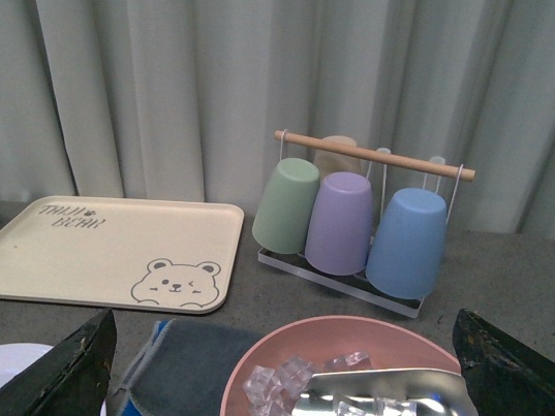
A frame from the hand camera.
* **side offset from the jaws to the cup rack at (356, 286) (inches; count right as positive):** +5.3
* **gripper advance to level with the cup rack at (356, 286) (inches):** 13.5
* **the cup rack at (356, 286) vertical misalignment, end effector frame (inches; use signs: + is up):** -10.2
